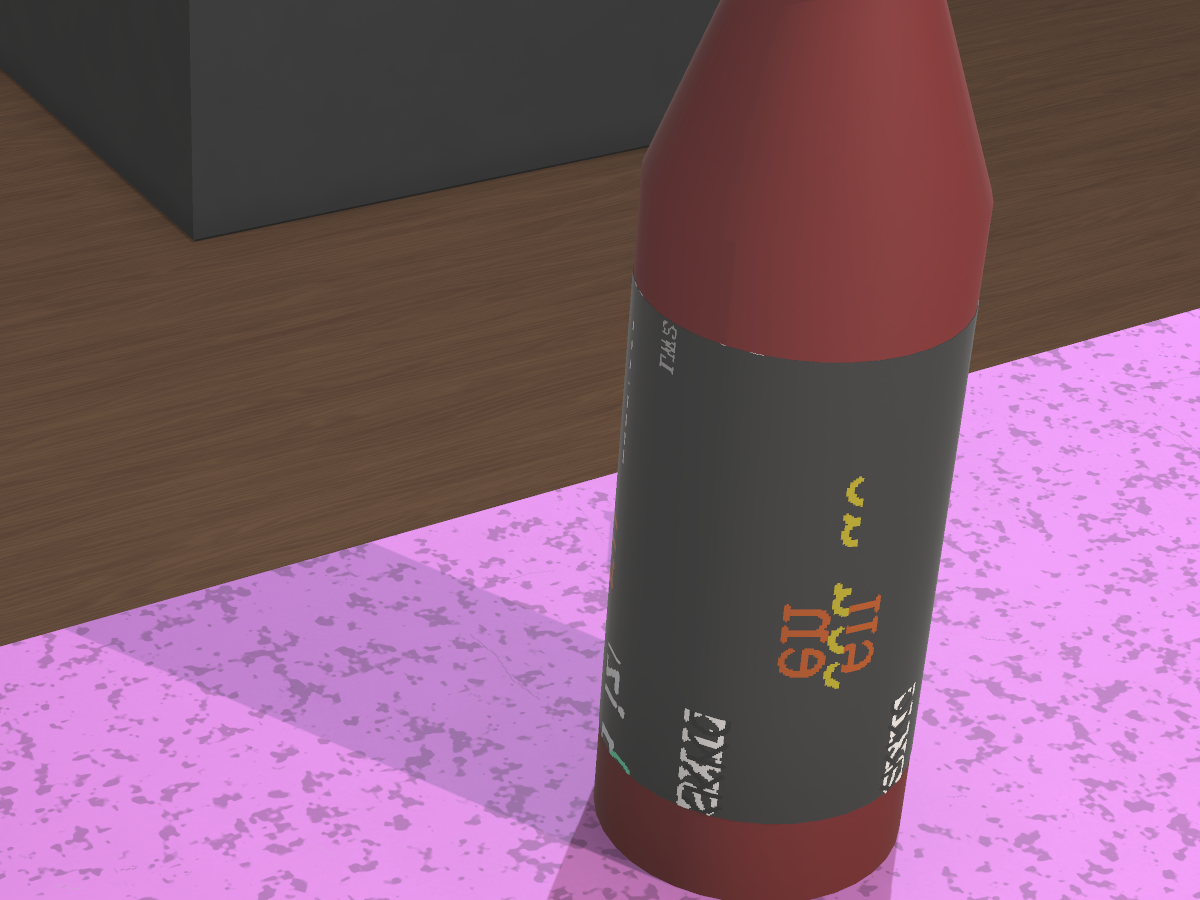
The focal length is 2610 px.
Q: How much farther away does pixel (x=597, y=483) sit than pixel (x=821, y=648) in millimetres? Roughly is fine.
A: 125
Q: Find the difference in distance from the camera, pixel (x=277, y=300) versus pixel (x=674, y=290). Give it in millimetres. Roughly is fine.
A: 1876
Q: At what distance from the camera does pixel (x=735, y=152) appear in millimetres? Roughly is fine.
A: 337
